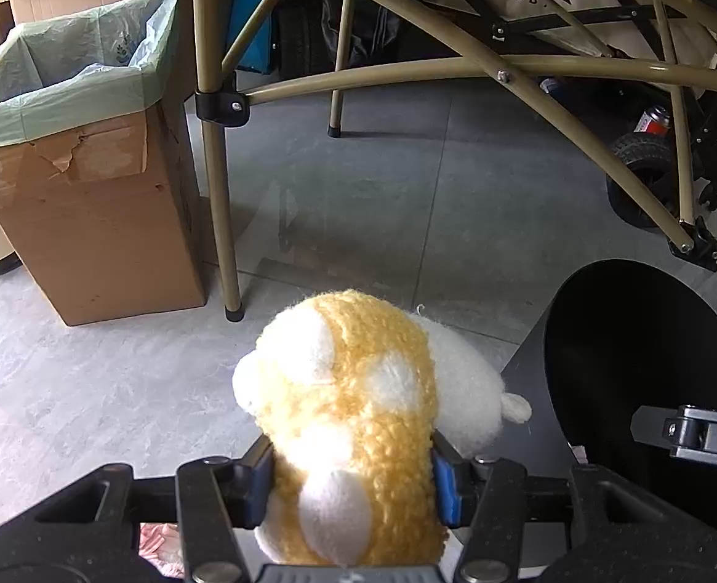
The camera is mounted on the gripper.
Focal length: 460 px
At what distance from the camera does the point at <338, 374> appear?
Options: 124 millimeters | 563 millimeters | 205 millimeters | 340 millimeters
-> 124 millimeters
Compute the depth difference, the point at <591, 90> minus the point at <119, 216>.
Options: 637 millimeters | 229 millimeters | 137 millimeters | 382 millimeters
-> 637 millimeters
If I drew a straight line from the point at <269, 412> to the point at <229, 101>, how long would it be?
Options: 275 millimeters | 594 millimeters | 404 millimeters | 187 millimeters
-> 275 millimeters
